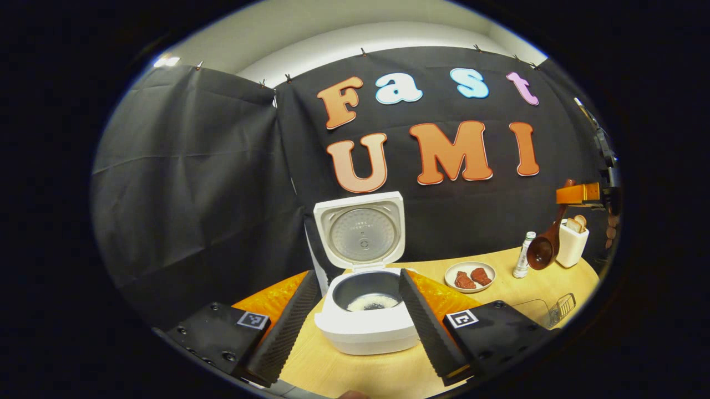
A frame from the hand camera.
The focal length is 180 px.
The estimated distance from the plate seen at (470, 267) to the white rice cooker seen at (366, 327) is 20.2 inches.
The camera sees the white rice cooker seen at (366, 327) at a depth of 9.8 inches.
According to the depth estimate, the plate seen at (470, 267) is 21.1 inches from the camera.
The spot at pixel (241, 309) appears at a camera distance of 2.8 inches.
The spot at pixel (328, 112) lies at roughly 34.5 inches from the camera.
